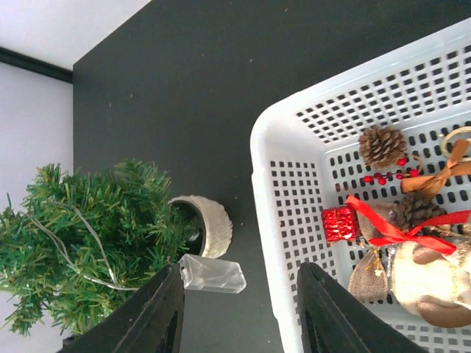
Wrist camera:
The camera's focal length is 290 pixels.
### If I flick the pine cone sideways toward whichever left-or-right border of the image is farthest, does it go left or right?
Options: right | left
left

### To keep a napkin apart from the pine cone, which side of the photo, left or right, should it be placed on?
Options: left | right
left

